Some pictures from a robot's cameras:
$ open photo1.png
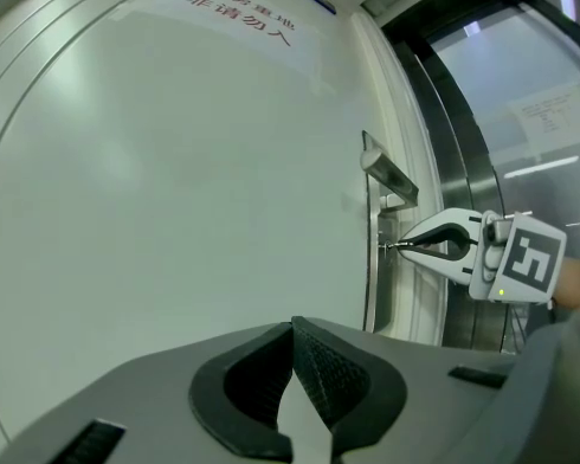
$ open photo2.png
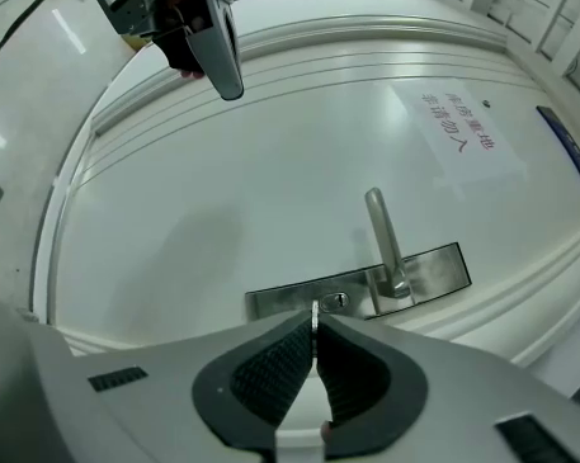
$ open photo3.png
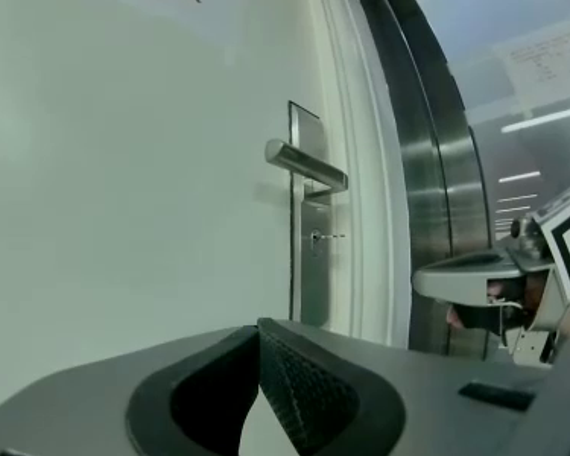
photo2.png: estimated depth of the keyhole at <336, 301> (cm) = 25.0
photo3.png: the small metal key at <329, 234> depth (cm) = 33.3
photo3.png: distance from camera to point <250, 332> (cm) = 10.0
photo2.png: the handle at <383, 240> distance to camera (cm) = 20.3
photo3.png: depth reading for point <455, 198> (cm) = 58.5
